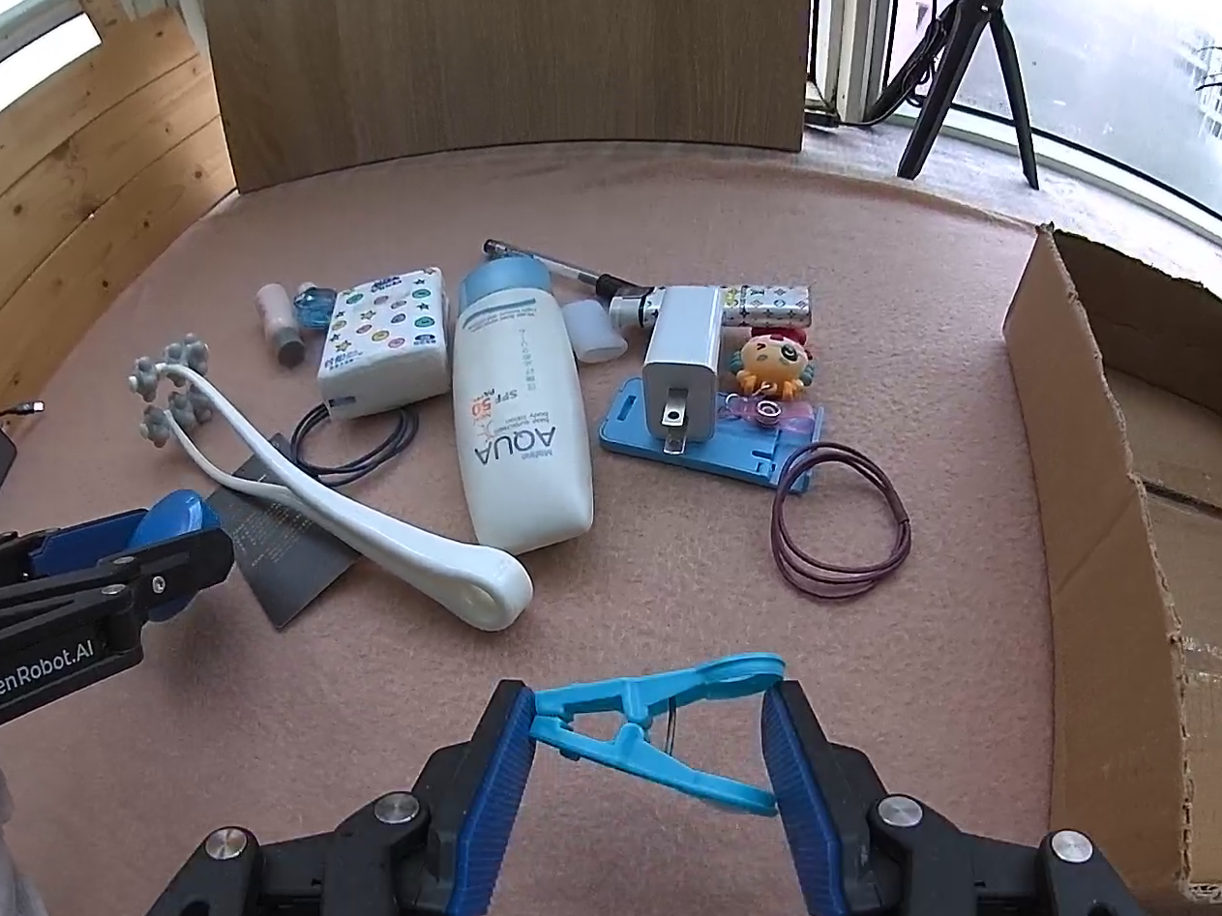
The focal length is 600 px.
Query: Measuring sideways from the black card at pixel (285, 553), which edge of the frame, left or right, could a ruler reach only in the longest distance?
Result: Right.
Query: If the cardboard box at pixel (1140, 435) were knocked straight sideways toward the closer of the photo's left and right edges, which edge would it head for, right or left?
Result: Right.
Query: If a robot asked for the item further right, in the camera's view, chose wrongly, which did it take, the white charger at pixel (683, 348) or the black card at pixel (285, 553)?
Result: The black card.
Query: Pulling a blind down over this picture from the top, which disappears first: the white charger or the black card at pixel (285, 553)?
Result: The white charger.
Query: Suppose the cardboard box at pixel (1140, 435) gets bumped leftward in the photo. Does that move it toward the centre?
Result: Yes.
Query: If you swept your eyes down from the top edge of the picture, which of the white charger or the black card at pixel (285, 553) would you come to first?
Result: The white charger.
